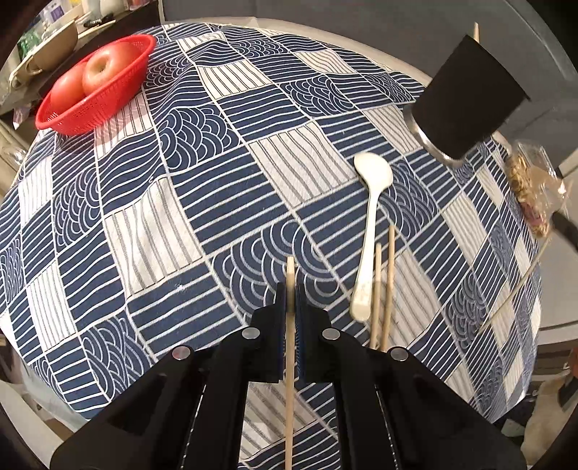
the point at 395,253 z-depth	176 mm
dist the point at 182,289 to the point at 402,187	215 mm
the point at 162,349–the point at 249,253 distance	97 mm
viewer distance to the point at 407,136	229 mm
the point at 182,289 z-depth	140 mm
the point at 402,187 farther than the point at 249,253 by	44 mm
